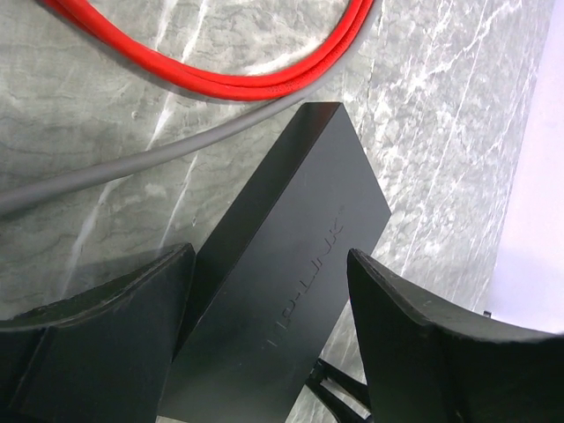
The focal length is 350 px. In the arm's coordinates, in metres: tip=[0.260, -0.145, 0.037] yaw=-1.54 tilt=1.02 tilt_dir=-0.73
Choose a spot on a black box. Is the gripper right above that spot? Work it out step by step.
Black box: at (269, 294)
Spot straight below the gripper: (262, 253)
Offset right in the picture ≈ 0.005 m
Offset up in the picture ≈ -0.022 m
Picture right, in the arm's axes = (cos(yaw), sin(yaw)) = (cos(-1.54), sin(-1.54)) = (0.031, -1.000)
Picture up, in the arm's axes = (-sin(yaw), cos(yaw)) = (1.000, 0.031)
Move = offset right * picture right + offset up * picture up = 0.005 * (0.031, -1.000) + (-0.022) * (1.000, 0.031) = (-0.022, -0.006) m
Target = tip + move = (0.260, -0.145) + (-0.022, -0.006) = (0.238, -0.151) m
Length of the move = sqrt((-0.022)^2 + (-0.006)^2) = 0.023 m
Lined up (within 0.02 m)? 0.023 >= 0.02, so no
